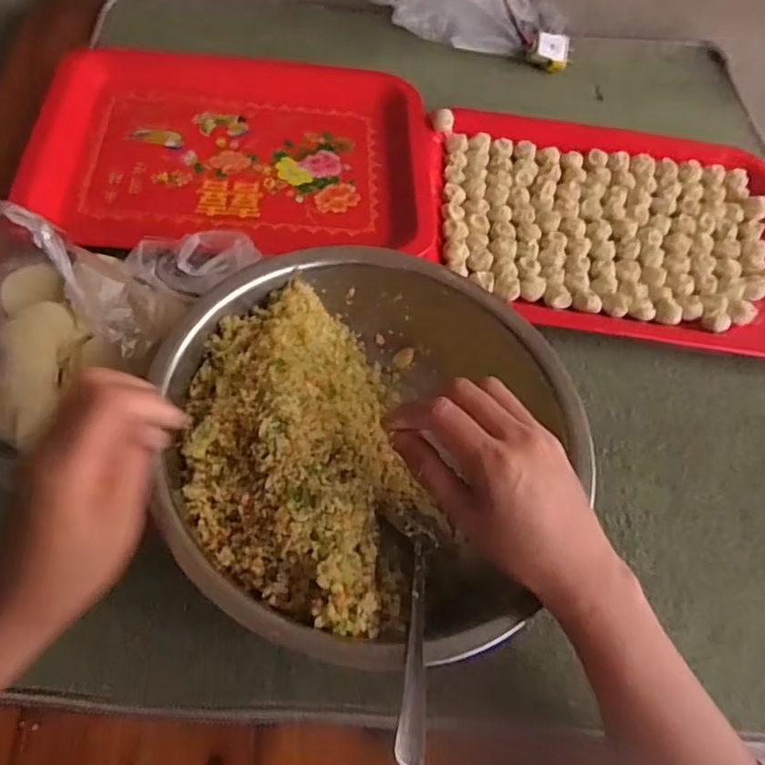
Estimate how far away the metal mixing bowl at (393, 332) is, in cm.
42.1
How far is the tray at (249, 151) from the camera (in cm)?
61.5
